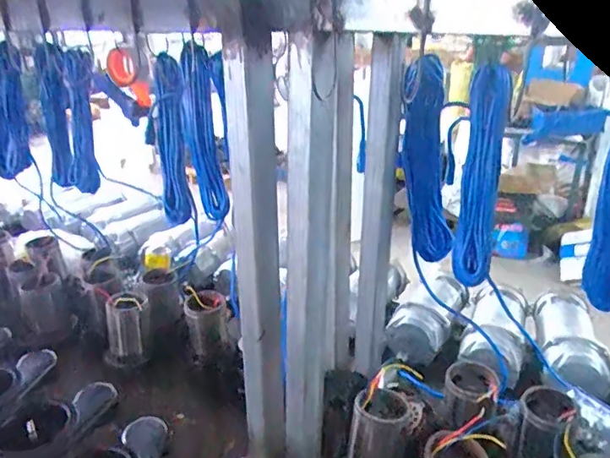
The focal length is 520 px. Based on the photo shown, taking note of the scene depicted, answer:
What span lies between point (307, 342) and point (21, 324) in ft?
2.498

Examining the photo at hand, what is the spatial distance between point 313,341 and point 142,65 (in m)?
0.658

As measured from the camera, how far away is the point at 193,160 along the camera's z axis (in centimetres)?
123.1

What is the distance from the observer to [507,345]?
44.27 inches

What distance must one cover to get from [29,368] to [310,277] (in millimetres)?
536

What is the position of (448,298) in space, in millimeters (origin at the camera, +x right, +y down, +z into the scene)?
(372, 181, 1347)

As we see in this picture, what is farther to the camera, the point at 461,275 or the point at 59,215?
the point at 59,215

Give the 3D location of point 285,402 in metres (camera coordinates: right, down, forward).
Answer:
(-0.031, 0.272, 0.813)

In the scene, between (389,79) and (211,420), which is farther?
(211,420)

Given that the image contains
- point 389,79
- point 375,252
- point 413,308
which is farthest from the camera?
point 413,308

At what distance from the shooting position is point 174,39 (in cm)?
107.6

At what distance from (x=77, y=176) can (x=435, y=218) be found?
2.981 ft

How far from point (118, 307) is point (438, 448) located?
0.732m

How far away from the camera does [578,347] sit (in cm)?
106.5

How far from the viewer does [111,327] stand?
1.162 meters

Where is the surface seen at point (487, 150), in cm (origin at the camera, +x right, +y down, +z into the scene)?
(29.3, -12.5, 83.1)

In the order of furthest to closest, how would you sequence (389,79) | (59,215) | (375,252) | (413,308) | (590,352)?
(59,215) > (413,308) > (590,352) > (375,252) > (389,79)

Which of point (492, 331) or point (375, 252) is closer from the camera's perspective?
point (375, 252)

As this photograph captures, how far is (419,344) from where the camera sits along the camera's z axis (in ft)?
3.849

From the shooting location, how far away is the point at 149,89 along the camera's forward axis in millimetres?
1150

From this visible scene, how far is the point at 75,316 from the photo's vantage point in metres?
1.239

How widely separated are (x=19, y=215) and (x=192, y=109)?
40.28 inches

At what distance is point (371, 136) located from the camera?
0.870 metres
